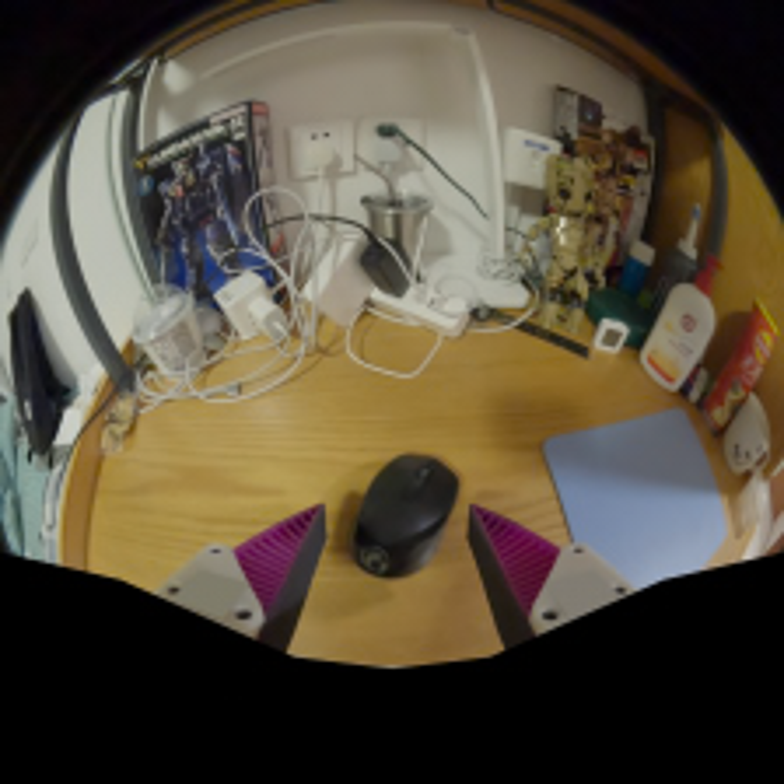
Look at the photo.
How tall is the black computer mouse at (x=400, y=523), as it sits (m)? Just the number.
0.035

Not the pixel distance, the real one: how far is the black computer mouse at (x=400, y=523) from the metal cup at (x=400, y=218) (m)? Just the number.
0.318

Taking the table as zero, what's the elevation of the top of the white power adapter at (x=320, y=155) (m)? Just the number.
0.215

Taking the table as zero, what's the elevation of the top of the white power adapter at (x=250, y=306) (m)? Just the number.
0.065

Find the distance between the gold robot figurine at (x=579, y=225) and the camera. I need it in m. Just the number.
0.308

